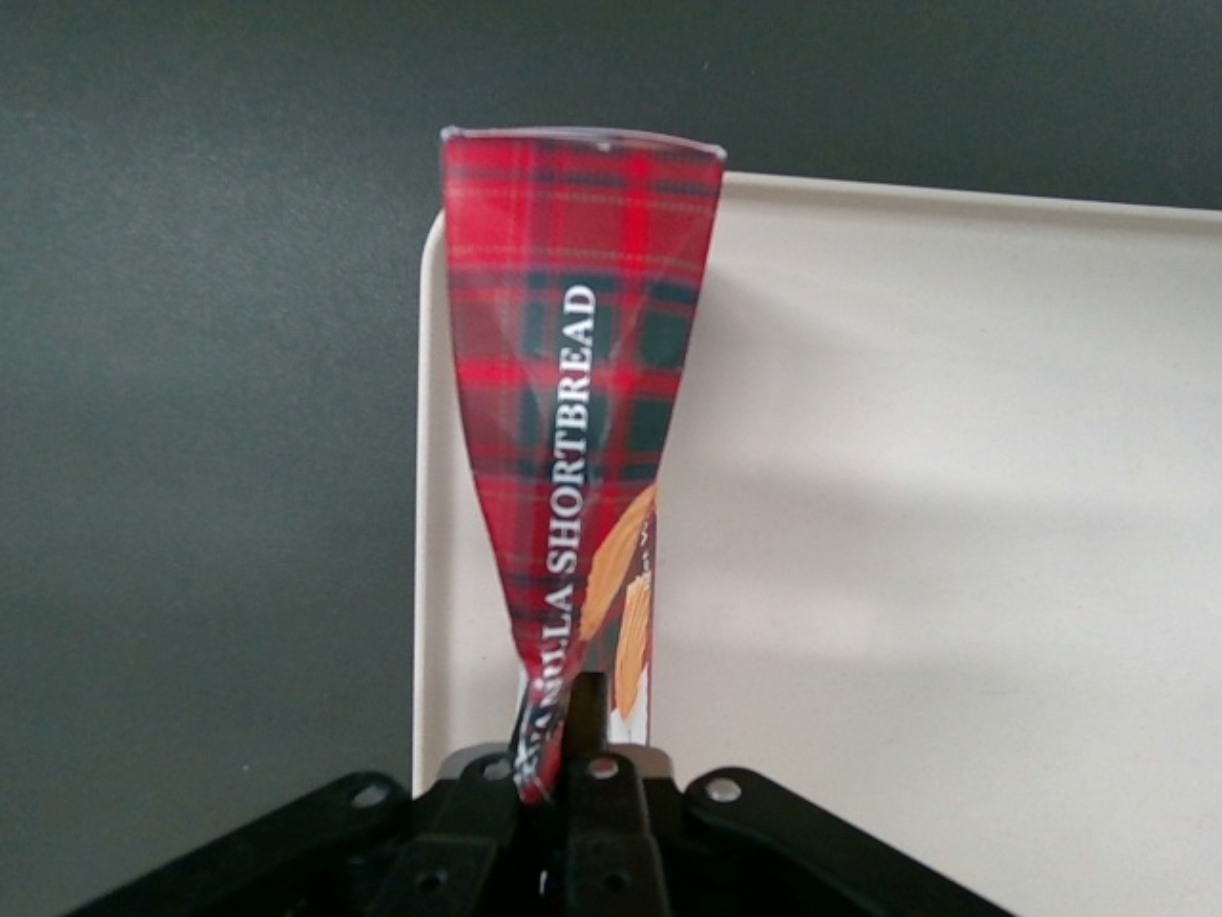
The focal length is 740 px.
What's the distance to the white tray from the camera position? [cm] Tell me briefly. 24.3cm, roughly.
